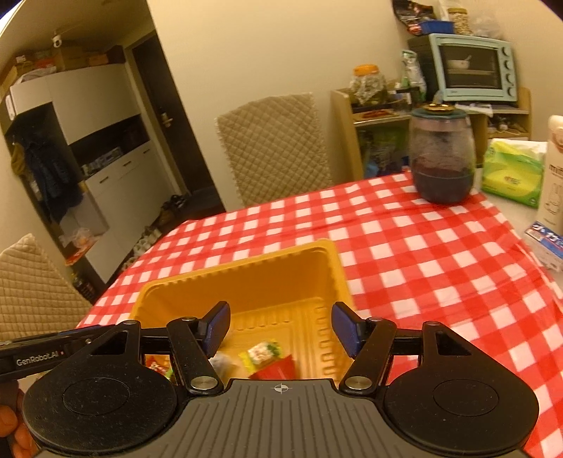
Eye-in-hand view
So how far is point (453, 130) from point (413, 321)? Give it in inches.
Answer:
12.0 in.
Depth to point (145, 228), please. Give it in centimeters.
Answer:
248.3 cm.
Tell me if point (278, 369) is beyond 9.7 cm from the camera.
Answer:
Yes.
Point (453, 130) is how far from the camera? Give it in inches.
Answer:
12.8 in.
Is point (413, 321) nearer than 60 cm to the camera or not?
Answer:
Yes.
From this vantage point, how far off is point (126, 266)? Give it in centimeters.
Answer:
206.9 cm.
